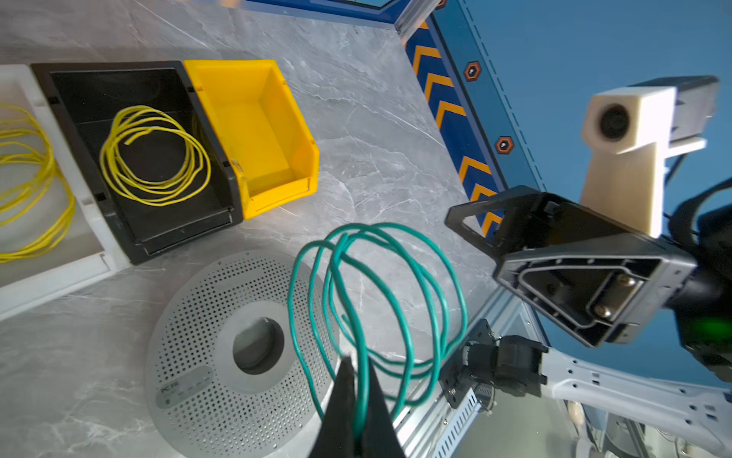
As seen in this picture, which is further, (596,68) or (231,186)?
(596,68)

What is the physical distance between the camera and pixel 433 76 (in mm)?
740

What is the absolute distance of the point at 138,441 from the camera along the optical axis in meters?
0.263

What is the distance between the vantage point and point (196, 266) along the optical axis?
1.066ft

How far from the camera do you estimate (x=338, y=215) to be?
46.0 cm

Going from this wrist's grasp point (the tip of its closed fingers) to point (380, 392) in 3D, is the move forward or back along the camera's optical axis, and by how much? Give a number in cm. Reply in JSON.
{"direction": "back", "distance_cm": 2.0}

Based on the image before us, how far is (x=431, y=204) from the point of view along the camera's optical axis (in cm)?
61.0

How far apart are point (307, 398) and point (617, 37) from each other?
0.760 metres

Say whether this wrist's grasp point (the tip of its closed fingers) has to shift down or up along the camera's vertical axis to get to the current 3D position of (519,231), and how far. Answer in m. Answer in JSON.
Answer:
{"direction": "up", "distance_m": 0.045}

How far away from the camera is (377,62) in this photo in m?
0.624

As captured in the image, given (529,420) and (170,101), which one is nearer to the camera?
(170,101)

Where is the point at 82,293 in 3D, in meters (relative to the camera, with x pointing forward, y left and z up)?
(0.265, 0.284, -0.067)

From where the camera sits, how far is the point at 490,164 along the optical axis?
70.2 centimetres

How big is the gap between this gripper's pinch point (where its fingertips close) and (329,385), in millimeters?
257

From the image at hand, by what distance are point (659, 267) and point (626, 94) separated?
0.095 metres

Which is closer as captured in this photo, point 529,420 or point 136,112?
point 136,112

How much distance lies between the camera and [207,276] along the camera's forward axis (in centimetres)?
27.1

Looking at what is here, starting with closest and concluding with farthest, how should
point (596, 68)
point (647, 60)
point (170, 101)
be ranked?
point (170, 101) < point (647, 60) < point (596, 68)

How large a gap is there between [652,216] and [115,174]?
1.503 ft

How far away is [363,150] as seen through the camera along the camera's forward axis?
1.742ft

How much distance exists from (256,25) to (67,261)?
17.13 inches

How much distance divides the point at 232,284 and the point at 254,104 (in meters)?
0.281

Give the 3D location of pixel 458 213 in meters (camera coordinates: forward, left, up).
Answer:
(0.208, -0.082, 0.009)

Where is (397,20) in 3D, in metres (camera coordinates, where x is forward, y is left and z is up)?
(0.723, -0.117, 0.538)

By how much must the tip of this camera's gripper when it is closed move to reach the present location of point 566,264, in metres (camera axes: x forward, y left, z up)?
(0.052, -0.120, 0.030)

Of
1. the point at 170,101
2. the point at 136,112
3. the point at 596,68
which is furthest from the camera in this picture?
the point at 596,68

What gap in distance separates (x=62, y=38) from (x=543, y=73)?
81.0cm
